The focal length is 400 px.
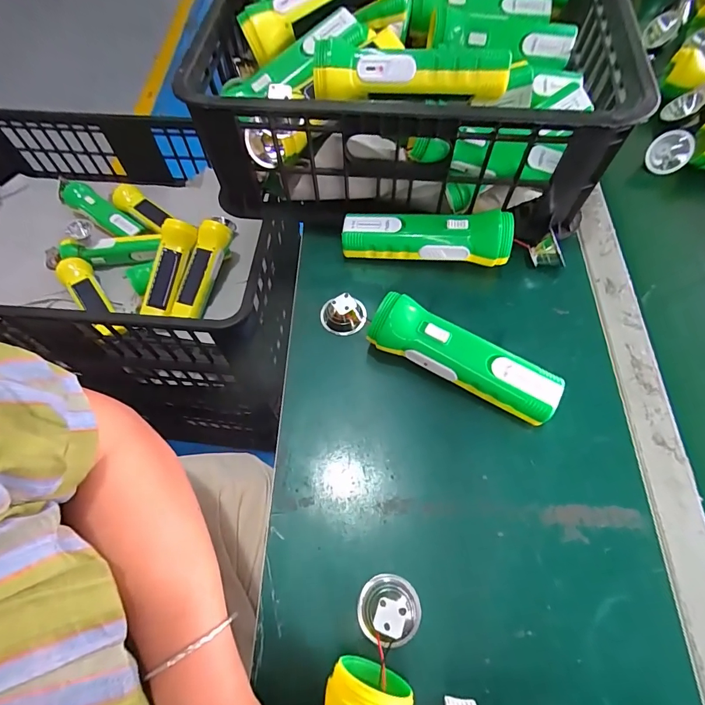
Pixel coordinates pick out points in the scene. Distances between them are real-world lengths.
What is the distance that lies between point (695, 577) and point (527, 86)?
1.402 ft

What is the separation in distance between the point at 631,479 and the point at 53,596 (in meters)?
0.388

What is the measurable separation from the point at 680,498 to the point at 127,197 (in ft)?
2.863

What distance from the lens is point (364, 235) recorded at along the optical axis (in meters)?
0.407

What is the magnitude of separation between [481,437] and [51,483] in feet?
0.983

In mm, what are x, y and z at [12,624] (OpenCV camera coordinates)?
(-148, 119, 171)

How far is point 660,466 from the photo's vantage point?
1.070 ft

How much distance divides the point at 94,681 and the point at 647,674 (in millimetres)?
334

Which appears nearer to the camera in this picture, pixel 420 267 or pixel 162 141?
pixel 420 267

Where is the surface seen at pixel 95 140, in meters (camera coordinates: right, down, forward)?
(-0.466, -0.384, 0.726)

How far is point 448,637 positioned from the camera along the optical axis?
0.912ft

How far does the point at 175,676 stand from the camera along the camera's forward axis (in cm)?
22.4

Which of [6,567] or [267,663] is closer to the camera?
[6,567]

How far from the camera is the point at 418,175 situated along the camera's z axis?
1.278ft

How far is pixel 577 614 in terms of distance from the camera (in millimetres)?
283

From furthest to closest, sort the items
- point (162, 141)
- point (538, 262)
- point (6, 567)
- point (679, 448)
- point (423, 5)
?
point (162, 141), point (423, 5), point (538, 262), point (679, 448), point (6, 567)

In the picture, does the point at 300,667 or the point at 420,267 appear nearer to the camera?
the point at 300,667

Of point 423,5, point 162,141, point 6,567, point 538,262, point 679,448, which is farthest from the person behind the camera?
point 162,141

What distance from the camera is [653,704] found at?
257 mm

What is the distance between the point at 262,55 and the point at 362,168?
18.9 cm

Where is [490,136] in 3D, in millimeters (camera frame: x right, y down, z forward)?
(117, -183, 344)

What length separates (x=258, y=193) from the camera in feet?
1.452

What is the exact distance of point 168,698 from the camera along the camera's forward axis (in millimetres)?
221
